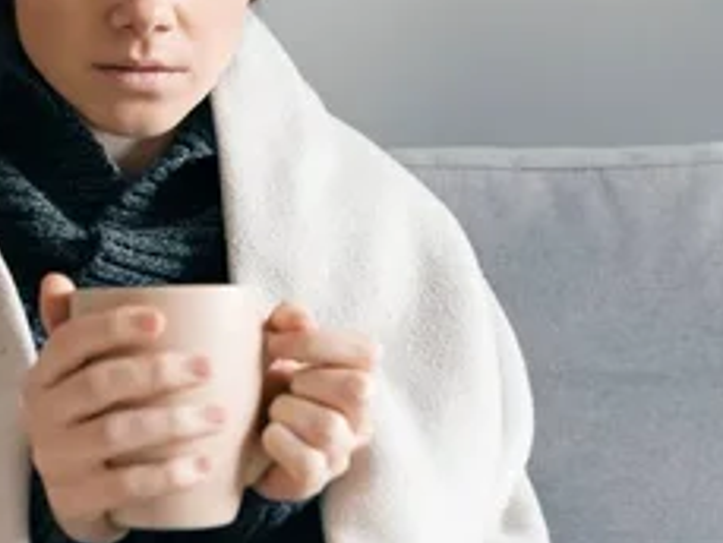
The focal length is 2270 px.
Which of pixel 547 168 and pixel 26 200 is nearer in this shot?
pixel 26 200

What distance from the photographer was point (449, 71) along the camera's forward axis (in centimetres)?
192

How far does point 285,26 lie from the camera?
189 centimetres

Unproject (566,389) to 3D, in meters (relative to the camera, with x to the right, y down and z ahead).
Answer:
(0.13, 0.08, 1.48)

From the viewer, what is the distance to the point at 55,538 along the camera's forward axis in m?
1.18

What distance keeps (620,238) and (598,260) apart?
1.0 inches

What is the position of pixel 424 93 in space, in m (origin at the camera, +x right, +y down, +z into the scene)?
(0.05, -0.15, 1.92)

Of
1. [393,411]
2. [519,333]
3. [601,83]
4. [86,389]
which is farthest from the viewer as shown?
[601,83]

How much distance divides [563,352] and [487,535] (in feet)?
0.73

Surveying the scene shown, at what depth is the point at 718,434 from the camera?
1.48 metres

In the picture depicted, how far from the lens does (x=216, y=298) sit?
1016mm

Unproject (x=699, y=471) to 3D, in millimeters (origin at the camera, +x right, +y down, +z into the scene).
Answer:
(213, 127, 1466)

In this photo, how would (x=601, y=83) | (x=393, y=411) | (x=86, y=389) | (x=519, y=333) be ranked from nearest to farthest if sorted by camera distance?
1. (x=86, y=389)
2. (x=393, y=411)
3. (x=519, y=333)
4. (x=601, y=83)

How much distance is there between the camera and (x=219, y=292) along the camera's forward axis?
3.34 ft

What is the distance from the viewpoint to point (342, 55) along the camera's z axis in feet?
6.24

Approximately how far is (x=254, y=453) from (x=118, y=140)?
277 millimetres

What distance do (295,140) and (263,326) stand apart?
9.5 inches

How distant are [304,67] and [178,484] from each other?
91 cm

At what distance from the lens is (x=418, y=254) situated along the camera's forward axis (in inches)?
52.3

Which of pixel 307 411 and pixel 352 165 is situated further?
pixel 352 165

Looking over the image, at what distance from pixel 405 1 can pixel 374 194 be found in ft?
1.94

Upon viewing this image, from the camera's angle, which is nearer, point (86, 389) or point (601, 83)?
point (86, 389)

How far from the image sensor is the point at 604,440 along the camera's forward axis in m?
1.47
